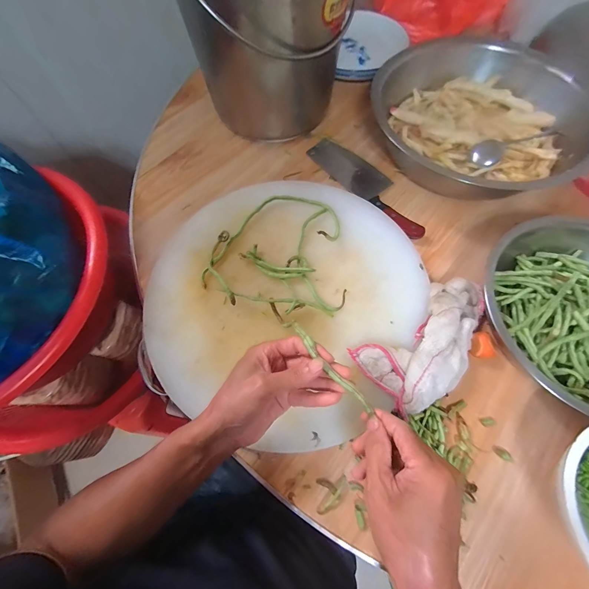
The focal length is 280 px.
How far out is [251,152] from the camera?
578 mm

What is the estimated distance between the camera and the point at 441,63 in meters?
0.539

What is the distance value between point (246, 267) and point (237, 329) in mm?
98

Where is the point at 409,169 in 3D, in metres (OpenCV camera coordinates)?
(0.217, -0.235, 0.535)

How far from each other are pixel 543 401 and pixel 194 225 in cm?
57.1

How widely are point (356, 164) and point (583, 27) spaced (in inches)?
24.20

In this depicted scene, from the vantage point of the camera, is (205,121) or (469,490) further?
(205,121)

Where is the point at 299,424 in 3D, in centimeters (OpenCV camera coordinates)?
(0.6, 16.7, 36.4)

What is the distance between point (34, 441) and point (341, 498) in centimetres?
44.9

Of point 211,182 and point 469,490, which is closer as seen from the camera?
point 469,490

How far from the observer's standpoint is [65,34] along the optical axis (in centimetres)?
57.6

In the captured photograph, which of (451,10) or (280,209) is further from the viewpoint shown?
(451,10)

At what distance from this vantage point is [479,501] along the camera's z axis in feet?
1.130

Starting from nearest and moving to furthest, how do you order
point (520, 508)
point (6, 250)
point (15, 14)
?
point (6, 250), point (520, 508), point (15, 14)

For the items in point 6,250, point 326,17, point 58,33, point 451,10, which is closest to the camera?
point 6,250

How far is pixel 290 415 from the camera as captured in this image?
37.0cm

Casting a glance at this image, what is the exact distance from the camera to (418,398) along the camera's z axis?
351mm

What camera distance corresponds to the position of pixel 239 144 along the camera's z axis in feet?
1.903

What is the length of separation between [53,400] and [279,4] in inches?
26.80

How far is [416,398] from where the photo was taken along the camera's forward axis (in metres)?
0.351

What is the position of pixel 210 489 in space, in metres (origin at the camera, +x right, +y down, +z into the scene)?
(-0.123, 0.288, 0.419)

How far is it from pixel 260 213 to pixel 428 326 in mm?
311

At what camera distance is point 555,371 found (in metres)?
0.383
